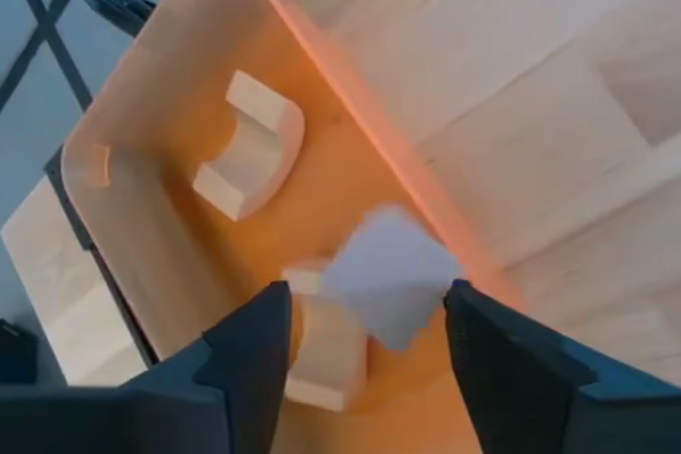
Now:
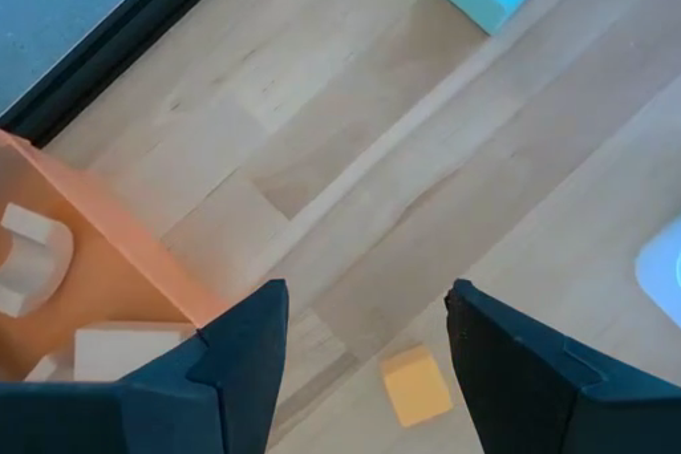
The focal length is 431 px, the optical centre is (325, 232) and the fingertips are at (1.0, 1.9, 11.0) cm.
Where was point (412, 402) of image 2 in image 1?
out of view
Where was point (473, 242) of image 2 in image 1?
out of view
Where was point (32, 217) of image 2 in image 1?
[262, 91]
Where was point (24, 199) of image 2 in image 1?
[254, 67]
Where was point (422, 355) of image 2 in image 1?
out of view
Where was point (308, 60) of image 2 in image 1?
out of view
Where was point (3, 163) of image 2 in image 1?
[234, 10]
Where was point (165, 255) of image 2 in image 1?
[425, 169]
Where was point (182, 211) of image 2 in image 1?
[459, 104]
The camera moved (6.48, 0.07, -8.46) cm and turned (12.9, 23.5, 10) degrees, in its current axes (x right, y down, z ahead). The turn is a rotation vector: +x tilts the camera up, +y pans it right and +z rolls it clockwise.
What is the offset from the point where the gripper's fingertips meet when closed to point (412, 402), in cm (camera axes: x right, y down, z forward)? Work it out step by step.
Same point in image 1: out of view, so can't triangulate
Estimated depth: about 23.1 cm
Right of the camera = (x - centre x) * depth / focal length = (412 - 325) * 23.1 / 431 = 4.7 cm
Down from the camera = (y - centre y) * depth / focal length = (402 - 232) * 23.1 / 431 = 9.1 cm
Offset = (right, down, depth) - fingertips = (4.7, 9.1, 23.1) - (1.0, 1.9, 11.0) = (3.7, 7.2, 12.1) cm
Between the fingers? no
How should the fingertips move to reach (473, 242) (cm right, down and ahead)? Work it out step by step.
Same point in image 1: out of view, so can't triangulate
Estimated depth: about 26.2 cm
Right of the camera = (x - centre x) * depth / focal length = (473 - 325) * 26.2 / 431 = 9.0 cm
Down from the camera = (y - centre y) * depth / focal length = (242 - 232) * 26.2 / 431 = 0.6 cm
Offset = (right, down, depth) - fingertips = (9.0, 0.6, 26.2) - (1.0, 1.9, 11.0) = (8.0, -1.3, 15.2) cm
Between the fingers? no
